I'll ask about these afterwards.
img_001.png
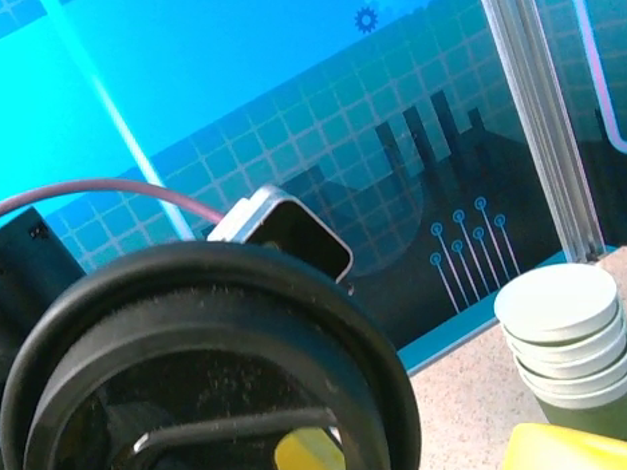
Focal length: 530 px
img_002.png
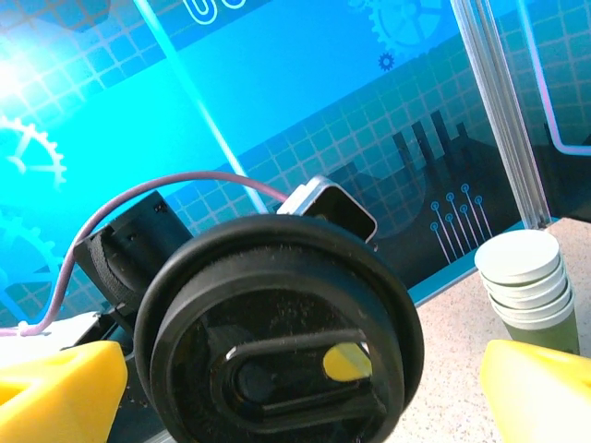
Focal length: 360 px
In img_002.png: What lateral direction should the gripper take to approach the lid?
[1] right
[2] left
[1] right
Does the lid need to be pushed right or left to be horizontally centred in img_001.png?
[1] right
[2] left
[2] left
